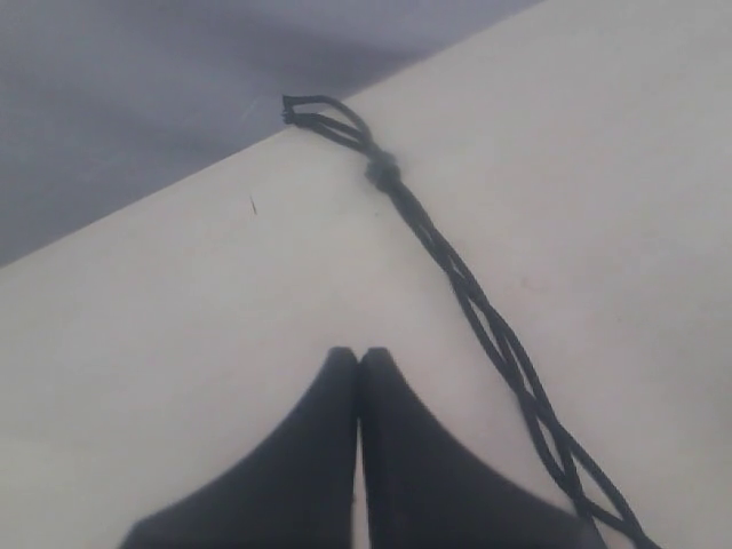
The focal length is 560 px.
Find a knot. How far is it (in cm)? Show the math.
Pixel: (382, 172)
Edge pixels: (370, 180), (394, 157)
Size in the image = √((394 - 370)² + (180 - 157)²) = 33 px
Actual size ≈ 3.3 cm
Distance = focal length · actual size / size in the image = 560 · 3.3 / 33 = 56.0 cm
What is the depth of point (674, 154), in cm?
48.2
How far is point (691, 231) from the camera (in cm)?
43.2
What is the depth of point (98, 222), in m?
0.559
